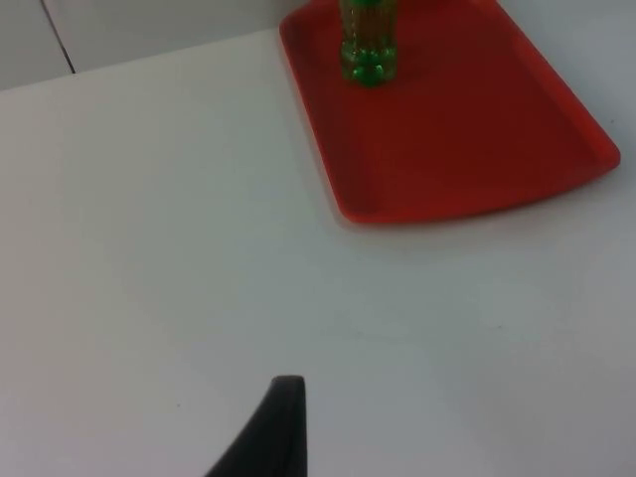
measured depth of the surface at [202, 91] ... 0.672 meters
depth at the surface at [498, 238] ... 0.511 meters
distance from camera to the surface at [518, 343] ... 0.446 meters
depth reading for the surface at [537, 211] ... 0.527 meters
3D distance between the surface at [518, 343] and the surface at [498, 238] ... 0.102 meters
